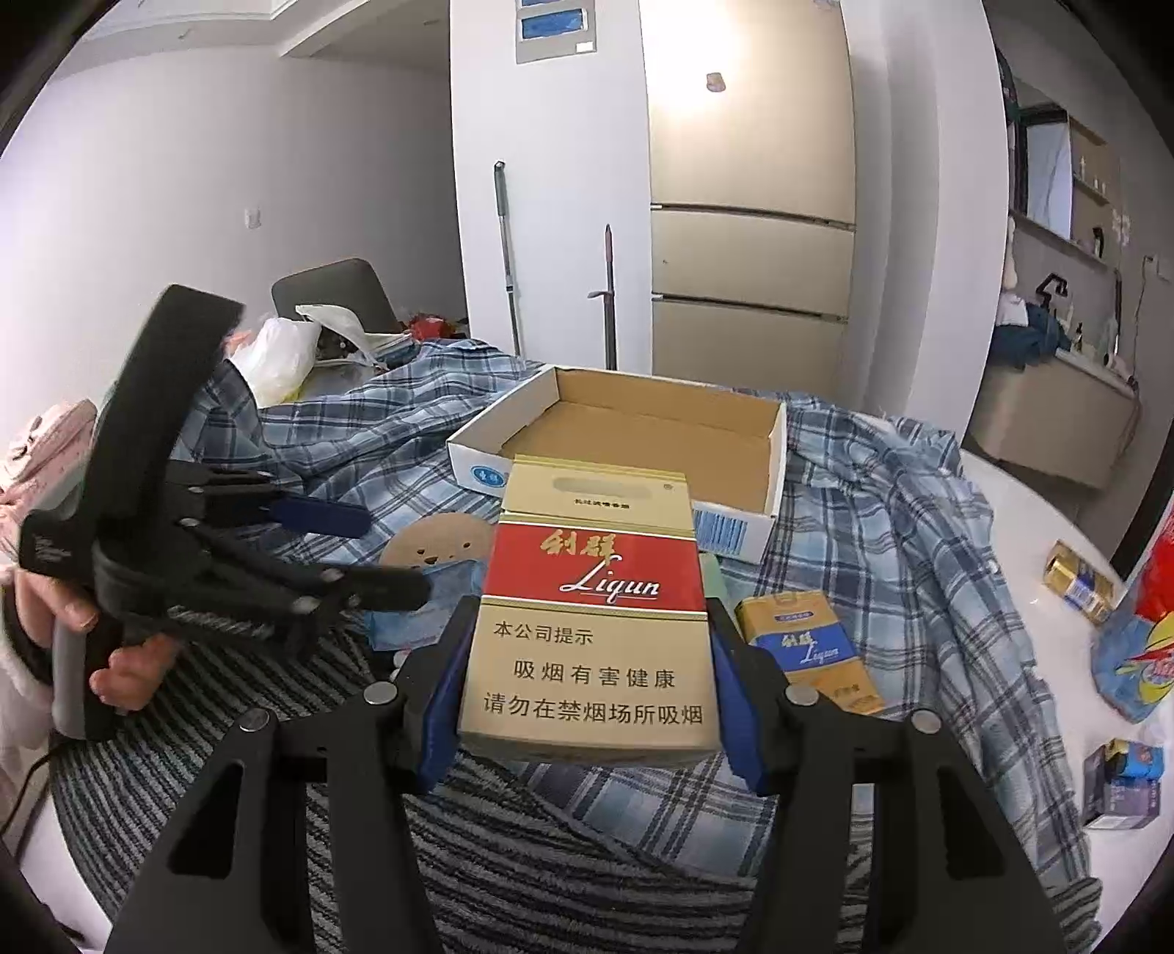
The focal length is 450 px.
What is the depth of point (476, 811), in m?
0.13
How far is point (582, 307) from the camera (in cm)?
168.6
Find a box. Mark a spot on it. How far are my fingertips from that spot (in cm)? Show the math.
Where the fingertips would meet: pixel (588, 614), depth: about 12.9 cm
Box: pixel (588, 660), depth: about 9.3 cm
Ahead = object depth - fingertip depth = 9.3 - 12.9 = -3.6 cm
Right of the fingertips: about 0.0 cm
Down from the fingertips: about 0.1 cm
Total distance = sqrt(ahead^2 + right^2 + down^2) = sqrt((-3.6)^2 + 0.0^2 + 0.1^2) = 3.6 cm
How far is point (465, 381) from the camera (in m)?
0.50
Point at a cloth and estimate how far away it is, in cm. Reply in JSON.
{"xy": [503, 846], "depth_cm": 12.1}
